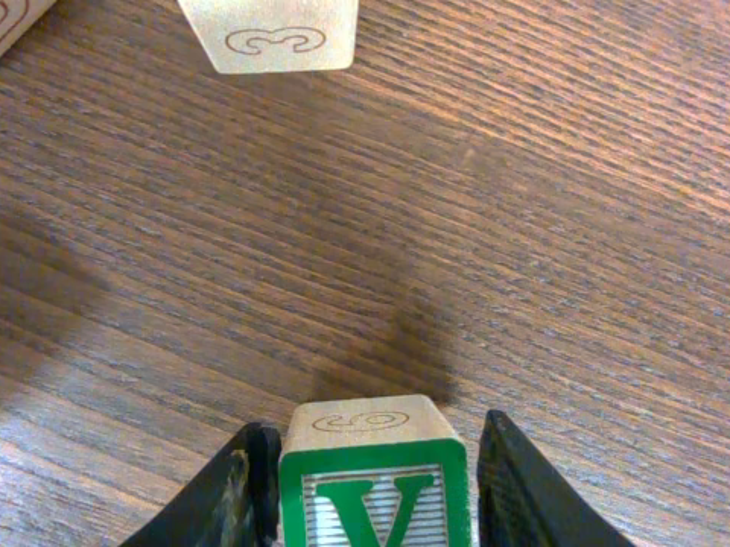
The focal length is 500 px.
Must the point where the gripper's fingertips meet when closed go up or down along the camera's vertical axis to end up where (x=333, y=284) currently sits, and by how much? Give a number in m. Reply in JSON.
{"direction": "up", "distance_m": 0.031}

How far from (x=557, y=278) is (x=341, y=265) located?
50 mm

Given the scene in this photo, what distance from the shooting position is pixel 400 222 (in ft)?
0.371

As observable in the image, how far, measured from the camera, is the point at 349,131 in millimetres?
113

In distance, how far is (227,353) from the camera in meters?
0.110

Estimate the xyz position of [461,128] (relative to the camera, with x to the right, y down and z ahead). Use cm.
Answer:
(2.2, -3.4, 11.5)

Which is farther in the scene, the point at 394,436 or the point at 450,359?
the point at 450,359

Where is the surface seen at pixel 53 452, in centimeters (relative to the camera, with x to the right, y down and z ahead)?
(-6.8, 3.9, 10.7)

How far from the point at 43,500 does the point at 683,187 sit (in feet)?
0.534

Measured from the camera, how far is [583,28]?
11.7 cm

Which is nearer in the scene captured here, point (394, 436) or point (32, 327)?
point (394, 436)

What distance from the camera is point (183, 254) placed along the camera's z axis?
4.34 inches

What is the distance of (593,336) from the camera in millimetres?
115

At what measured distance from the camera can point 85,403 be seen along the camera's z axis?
0.108 meters

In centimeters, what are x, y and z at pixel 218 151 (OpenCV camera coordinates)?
(-3.3, -2.8, 11.1)

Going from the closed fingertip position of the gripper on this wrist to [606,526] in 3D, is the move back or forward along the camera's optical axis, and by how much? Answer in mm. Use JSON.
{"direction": "back", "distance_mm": 37}

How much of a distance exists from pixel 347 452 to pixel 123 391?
2.32 inches

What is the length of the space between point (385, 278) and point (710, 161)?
83 mm

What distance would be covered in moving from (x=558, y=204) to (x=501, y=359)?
0.039m

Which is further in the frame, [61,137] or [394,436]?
[61,137]

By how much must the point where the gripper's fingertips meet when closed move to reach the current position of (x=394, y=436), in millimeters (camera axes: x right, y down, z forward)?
(7, -7, -13)

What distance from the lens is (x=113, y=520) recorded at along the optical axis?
0.107 metres

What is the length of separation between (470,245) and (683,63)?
0.068m

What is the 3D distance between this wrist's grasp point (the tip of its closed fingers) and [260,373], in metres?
0.029

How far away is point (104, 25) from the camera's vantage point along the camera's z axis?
0.111 metres
